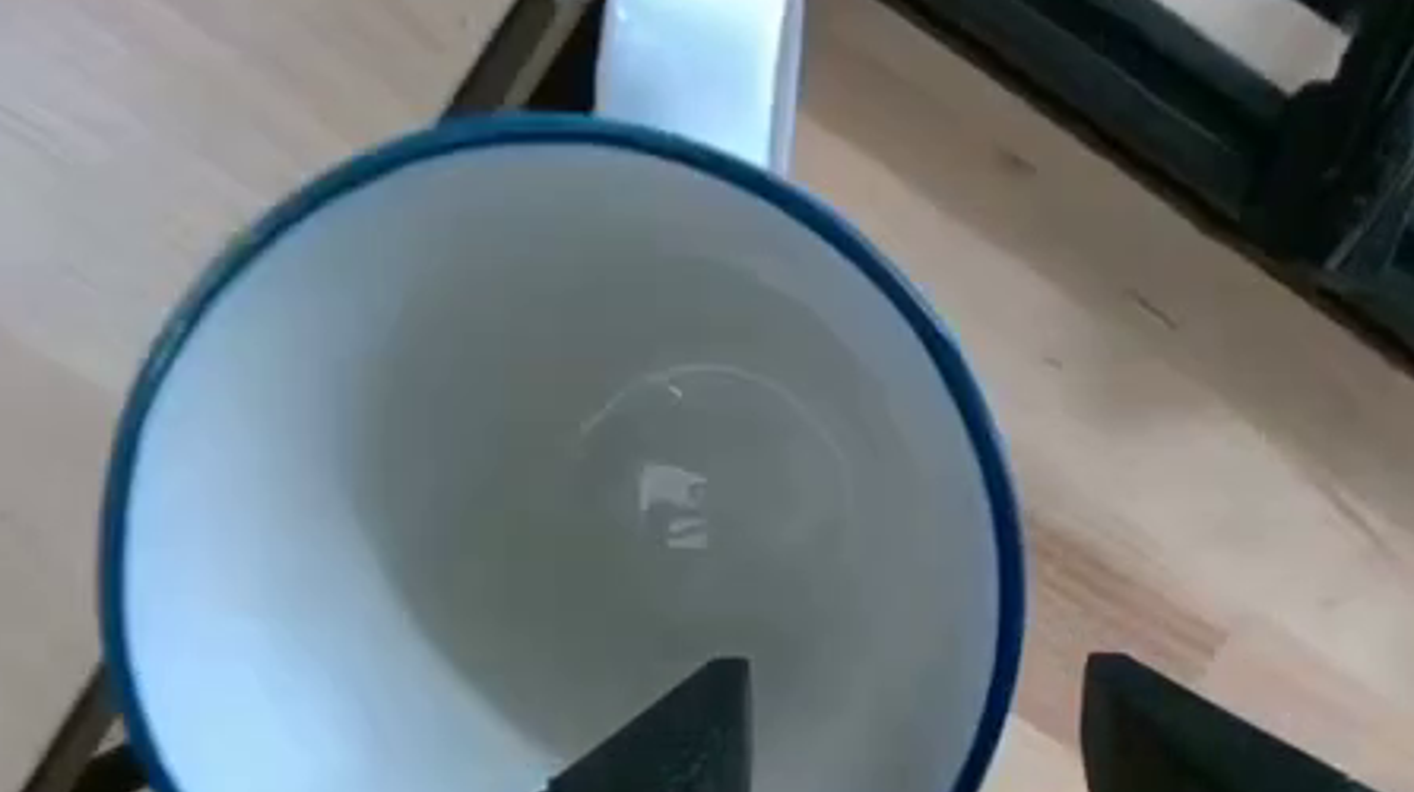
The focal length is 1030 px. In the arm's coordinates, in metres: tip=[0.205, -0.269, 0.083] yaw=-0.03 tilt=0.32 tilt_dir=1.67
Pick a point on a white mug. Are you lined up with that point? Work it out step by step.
White mug: pixel (486, 397)
Going straight down, the gripper lands at: (928, 699)
Gap right in the picture: about -0.047 m
Gap up in the picture: about 0.032 m
Picture right, in the arm's axes = (cos(yaw), sin(yaw)) = (cos(-0.03), sin(-0.03)) = (1.000, -0.030)
Picture up, in the arm's axes = (-sin(yaw), cos(yaw)) = (0.030, 1.000)
Move = gap right * picture right + gap up * picture up = -0.047 * (1.000, -0.030) + 0.032 * (0.030, 1.000) = (-0.046, 0.033) m
Goal = tip + move = (0.205, -0.269) + (-0.046, 0.033) = (0.159, -0.236) m
Distance to move = sqrt((-0.046)^2 + 0.033^2) = 0.057 m
Lined up (within 0.02 m)? 0.057 >= 0.02, so no
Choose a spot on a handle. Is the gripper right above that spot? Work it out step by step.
Handle: pixel (699, 58)
Going straight down, the gripper lands at: (928, 699)
Gap right in the picture: about -0.023 m
Gap up in the picture: about 0.062 m
Picture right, in the arm's axes = (cos(yaw), sin(yaw)) = (cos(-0.03), sin(-0.03)) = (1.000, -0.030)
Picture up, in the arm's axes = (-sin(yaw), cos(yaw)) = (0.030, 1.000)
Move = gap right * picture right + gap up * picture up = -0.023 * (1.000, -0.030) + 0.062 * (0.030, 1.000) = (-0.021, 0.063) m
Goal = tip + move = (0.205, -0.269) + (-0.021, 0.063) = (0.184, -0.206) m
Distance to move = sqrt((-0.021)^2 + 0.063^2) = 0.066 m
Lined up (within 0.02 m)? 0.066 >= 0.02, so no
